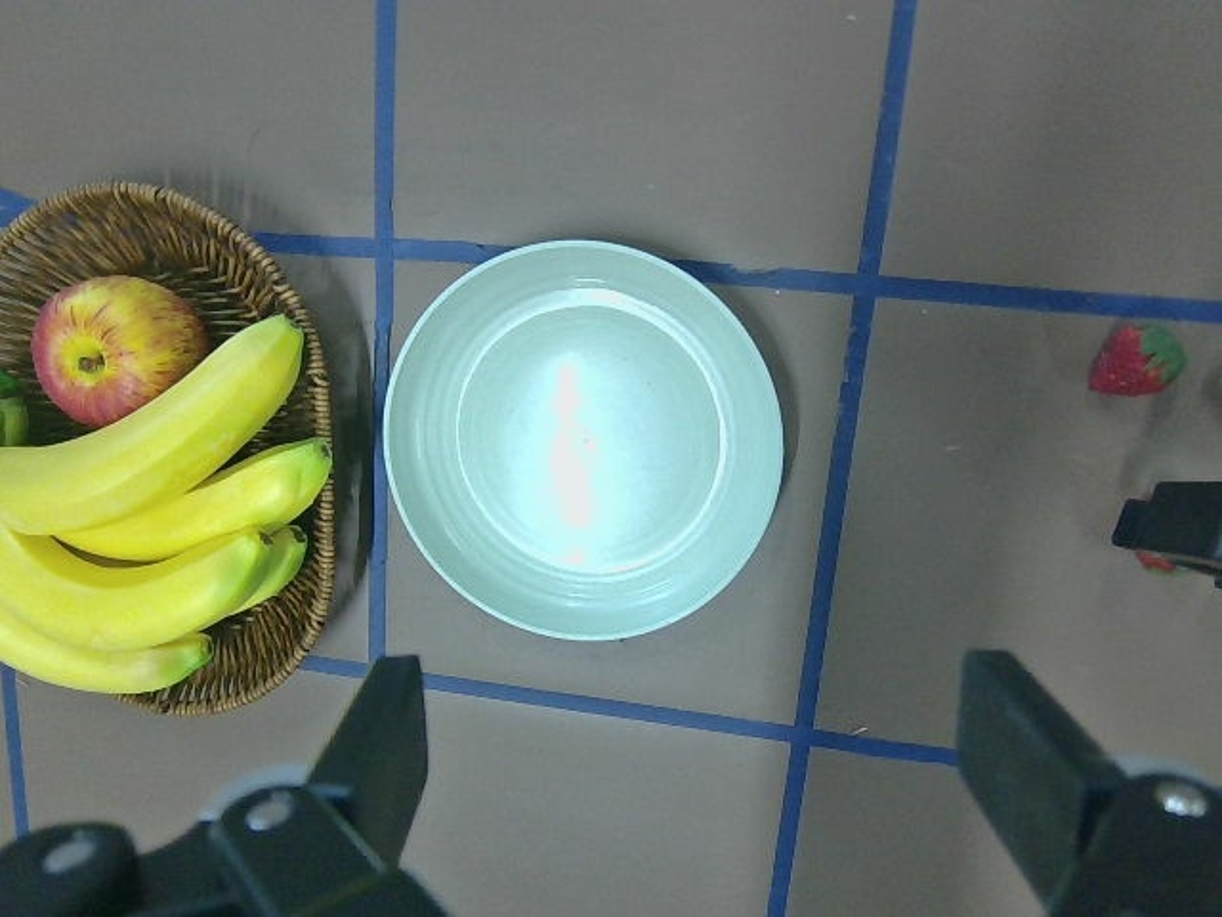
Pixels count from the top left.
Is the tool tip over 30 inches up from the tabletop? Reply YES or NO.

NO

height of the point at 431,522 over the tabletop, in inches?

0.9 inches

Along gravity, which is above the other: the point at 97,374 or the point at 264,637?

the point at 97,374

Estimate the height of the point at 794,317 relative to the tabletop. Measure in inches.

0.0 inches

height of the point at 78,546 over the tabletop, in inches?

2.5 inches

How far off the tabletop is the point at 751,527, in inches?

0.8 inches

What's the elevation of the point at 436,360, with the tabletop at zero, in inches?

0.7 inches

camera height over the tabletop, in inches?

17.2 inches

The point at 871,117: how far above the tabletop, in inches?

0.0 inches

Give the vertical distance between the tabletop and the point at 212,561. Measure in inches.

3.0 inches

